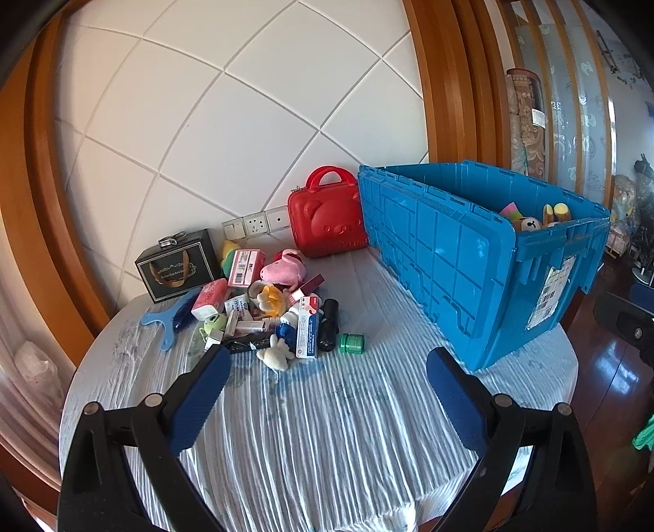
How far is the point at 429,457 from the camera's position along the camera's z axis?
0.280 metres

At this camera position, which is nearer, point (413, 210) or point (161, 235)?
point (413, 210)

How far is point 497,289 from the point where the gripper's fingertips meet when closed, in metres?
0.241

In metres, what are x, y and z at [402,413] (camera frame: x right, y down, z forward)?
(0.126, 0.225, 0.358)

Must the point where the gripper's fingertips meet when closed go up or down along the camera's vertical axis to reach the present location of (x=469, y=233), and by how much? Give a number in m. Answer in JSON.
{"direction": "up", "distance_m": 0.088}

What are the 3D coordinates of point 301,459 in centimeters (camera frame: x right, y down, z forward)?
(-3.8, 28.0, 31.1)

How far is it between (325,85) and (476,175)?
0.602 metres

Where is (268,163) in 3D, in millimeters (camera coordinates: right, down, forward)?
(-199, -391, 789)

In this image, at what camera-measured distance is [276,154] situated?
78.3 centimetres

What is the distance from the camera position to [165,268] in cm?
72.3

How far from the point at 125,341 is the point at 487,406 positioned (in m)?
0.884

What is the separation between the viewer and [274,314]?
1.867 ft

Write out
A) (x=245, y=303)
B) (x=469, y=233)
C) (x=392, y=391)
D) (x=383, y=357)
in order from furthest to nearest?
1. (x=245, y=303)
2. (x=383, y=357)
3. (x=392, y=391)
4. (x=469, y=233)

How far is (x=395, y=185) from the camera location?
1.550ft

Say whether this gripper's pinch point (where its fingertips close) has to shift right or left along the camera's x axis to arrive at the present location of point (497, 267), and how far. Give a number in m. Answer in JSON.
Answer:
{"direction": "right", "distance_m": 0.199}

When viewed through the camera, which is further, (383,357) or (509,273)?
(383,357)

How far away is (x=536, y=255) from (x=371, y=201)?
461 millimetres

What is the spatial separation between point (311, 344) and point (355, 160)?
0.699 metres

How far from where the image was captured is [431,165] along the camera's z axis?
27.74 inches

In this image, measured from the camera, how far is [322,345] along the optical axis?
494 millimetres

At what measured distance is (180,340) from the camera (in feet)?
1.918

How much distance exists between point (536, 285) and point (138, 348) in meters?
0.933

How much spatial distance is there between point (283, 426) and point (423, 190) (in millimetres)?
458

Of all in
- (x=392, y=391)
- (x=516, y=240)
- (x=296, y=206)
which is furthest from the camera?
(x=296, y=206)

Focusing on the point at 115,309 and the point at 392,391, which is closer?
the point at 392,391

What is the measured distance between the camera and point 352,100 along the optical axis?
752 mm

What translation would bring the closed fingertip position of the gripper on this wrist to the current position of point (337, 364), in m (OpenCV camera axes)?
(0.023, 0.137, 0.342)
